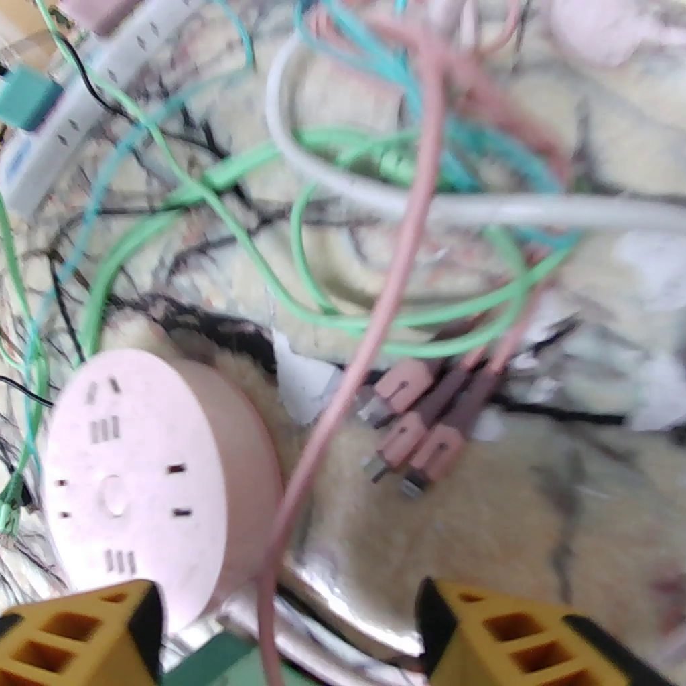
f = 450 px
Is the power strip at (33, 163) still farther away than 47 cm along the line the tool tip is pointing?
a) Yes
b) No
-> b) No
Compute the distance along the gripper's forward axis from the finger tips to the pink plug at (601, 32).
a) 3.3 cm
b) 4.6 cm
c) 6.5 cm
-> c) 6.5 cm
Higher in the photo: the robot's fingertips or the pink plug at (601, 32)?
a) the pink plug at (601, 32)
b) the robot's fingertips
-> a) the pink plug at (601, 32)
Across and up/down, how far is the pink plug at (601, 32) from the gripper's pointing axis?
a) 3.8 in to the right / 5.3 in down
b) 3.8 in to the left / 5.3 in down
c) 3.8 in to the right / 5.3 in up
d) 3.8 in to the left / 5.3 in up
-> c) 3.8 in to the right / 5.3 in up
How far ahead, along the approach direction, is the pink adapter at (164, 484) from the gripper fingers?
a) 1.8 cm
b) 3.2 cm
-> b) 3.2 cm
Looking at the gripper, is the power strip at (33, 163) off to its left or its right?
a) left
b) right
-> a) left
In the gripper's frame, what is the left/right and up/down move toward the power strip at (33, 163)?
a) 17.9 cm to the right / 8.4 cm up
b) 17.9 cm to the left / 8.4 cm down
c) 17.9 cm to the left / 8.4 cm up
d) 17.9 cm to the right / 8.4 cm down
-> c) 17.9 cm to the left / 8.4 cm up
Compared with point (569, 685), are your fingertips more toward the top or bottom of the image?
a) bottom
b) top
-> b) top
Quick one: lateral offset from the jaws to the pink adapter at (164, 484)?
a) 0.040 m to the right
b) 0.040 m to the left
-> b) 0.040 m to the left
